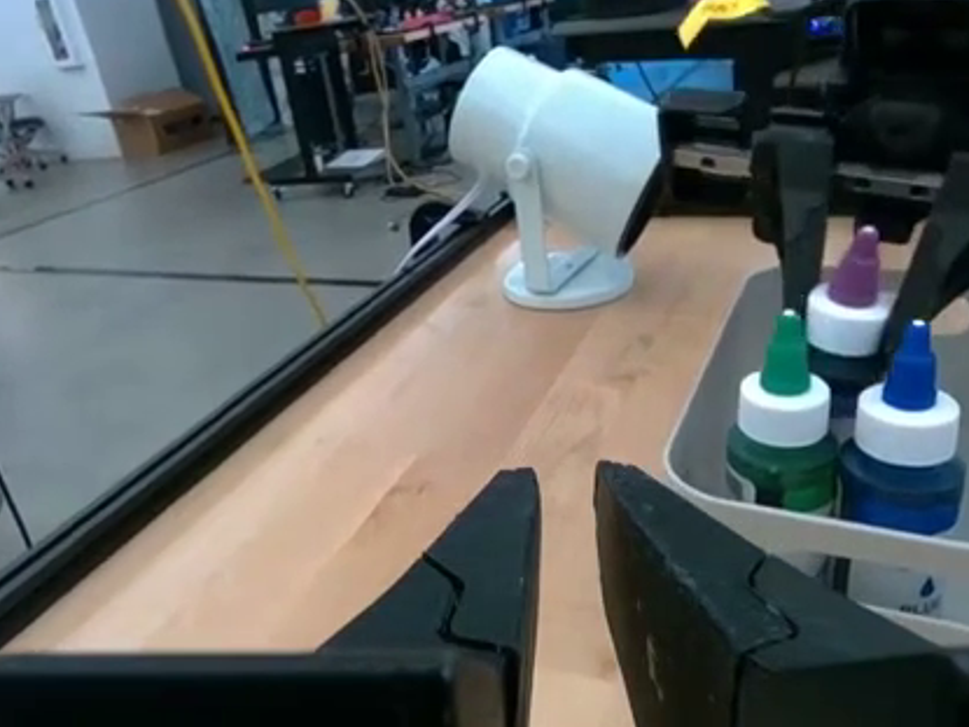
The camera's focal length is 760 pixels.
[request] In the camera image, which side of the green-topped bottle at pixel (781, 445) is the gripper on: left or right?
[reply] left
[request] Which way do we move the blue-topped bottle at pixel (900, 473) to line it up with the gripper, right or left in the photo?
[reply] left
